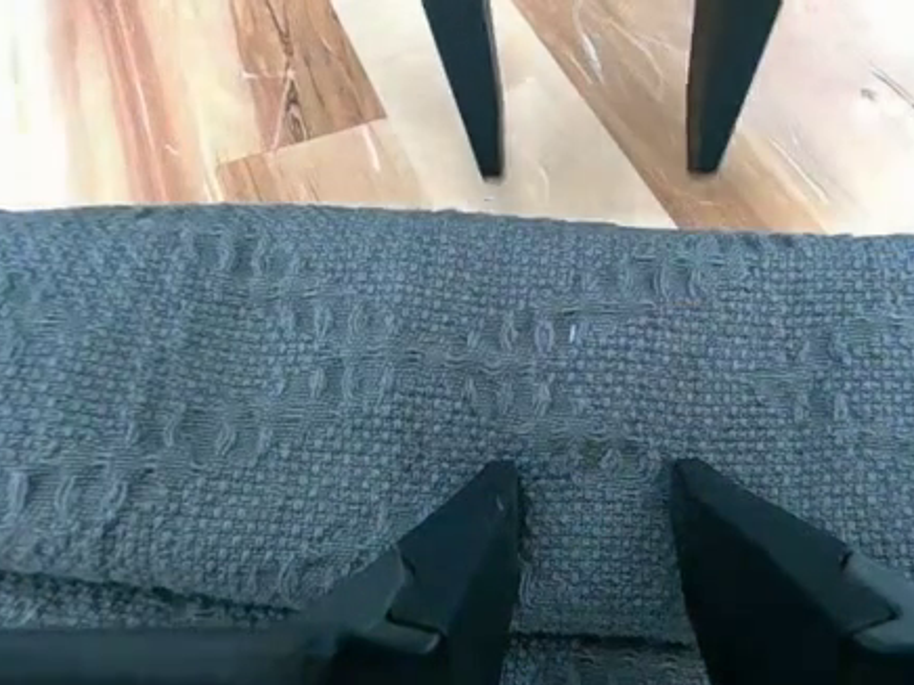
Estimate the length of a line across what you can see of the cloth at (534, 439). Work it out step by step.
Real size ≈ 7.7 cm
Opposite edges: (526, 652), (544, 222)
Size in pixels = √((544 − 526)² + (652 − 222)²) = 430 px
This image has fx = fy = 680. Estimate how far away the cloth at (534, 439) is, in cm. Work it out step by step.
Depth = focal length × real size / size in pixels = 680 × 7.7 / 430 = 12.2 cm
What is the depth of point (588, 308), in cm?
12.2
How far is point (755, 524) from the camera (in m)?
0.081
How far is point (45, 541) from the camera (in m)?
0.104
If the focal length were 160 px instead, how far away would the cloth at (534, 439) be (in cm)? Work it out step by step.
Depth = focal length × real size / size in pixels = 160 × 7.7 / 430 = 2.9 cm
